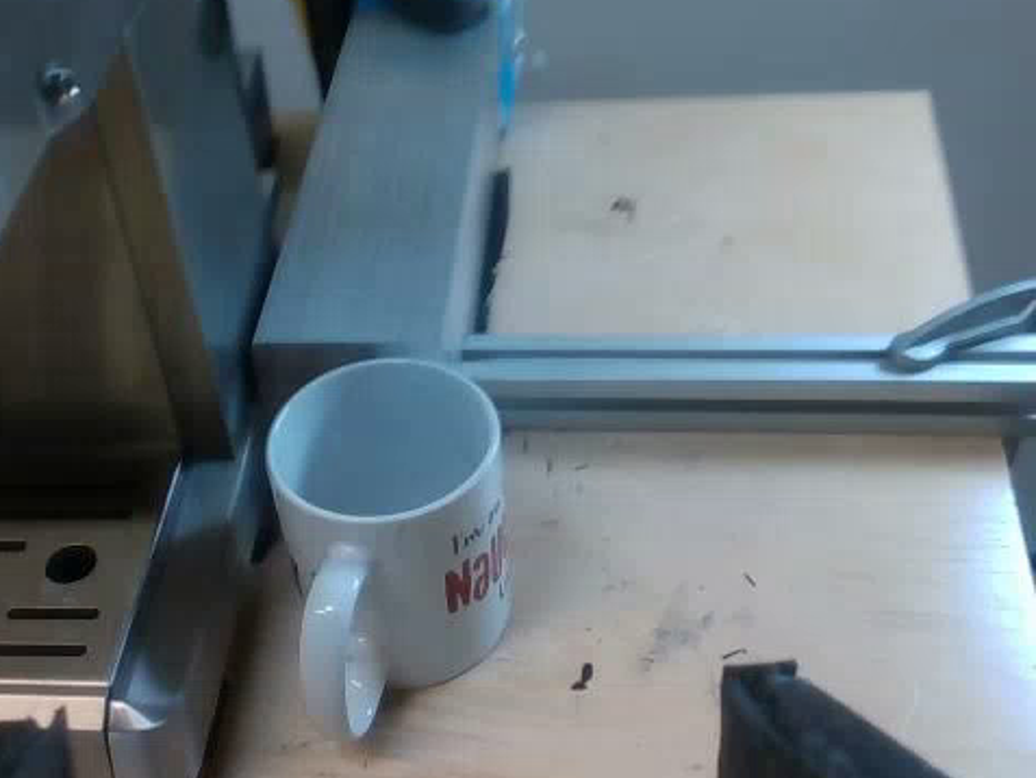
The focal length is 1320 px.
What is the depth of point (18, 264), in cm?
46.9
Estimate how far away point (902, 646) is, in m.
0.483
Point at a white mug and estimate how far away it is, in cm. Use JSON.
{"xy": [383, 526], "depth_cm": 43.3}
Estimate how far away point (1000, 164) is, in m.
0.938
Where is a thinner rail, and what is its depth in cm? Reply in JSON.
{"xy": [733, 364], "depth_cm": 55.1}
